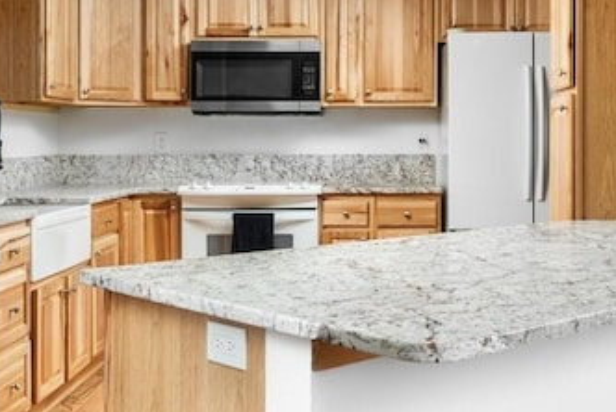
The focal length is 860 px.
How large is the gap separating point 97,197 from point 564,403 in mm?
3066

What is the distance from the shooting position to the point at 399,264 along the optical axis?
6.38 ft

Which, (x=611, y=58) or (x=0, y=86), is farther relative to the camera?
(x=0, y=86)

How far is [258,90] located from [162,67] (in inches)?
23.7

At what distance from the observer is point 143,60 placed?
5.18m

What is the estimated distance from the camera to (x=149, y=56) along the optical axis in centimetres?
517

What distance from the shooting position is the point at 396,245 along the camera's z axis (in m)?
2.24

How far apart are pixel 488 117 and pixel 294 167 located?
1389 millimetres

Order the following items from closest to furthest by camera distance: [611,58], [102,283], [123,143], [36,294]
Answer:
[102,283]
[611,58]
[36,294]
[123,143]

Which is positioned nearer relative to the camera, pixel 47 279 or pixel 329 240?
pixel 47 279

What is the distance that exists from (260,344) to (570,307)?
0.54m

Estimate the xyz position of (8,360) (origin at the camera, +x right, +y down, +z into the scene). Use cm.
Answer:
(-113, 58, 340)

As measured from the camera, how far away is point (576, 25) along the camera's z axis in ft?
10.1

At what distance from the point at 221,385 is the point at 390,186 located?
3.67m

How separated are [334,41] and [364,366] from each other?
3.88m

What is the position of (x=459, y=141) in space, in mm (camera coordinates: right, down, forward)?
(839, -355, 4712)

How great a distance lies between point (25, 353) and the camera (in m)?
3.56

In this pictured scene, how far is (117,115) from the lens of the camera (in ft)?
18.2

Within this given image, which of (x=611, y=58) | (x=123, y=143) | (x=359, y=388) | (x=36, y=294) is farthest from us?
(x=123, y=143)

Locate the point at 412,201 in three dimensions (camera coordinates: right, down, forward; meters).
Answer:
(0.60, -0.03, 4.92)

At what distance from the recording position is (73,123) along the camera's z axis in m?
5.54

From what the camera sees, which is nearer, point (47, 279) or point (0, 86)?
point (47, 279)

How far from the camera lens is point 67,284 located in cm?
399
